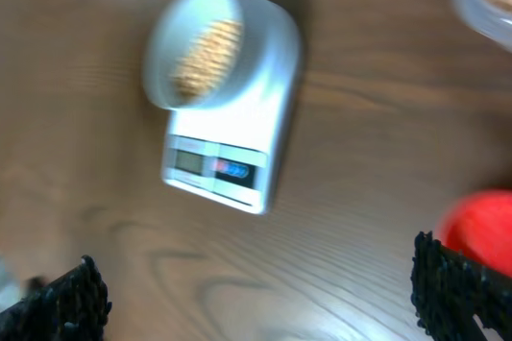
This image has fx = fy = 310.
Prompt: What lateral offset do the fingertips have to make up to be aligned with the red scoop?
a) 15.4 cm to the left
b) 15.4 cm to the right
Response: b

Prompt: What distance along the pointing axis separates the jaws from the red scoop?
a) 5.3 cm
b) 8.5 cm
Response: b

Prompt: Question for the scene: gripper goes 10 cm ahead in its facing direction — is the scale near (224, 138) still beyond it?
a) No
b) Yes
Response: b

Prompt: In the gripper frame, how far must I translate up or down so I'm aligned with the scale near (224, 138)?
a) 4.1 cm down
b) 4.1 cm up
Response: a

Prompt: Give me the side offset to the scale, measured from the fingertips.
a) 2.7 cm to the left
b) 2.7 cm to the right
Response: a

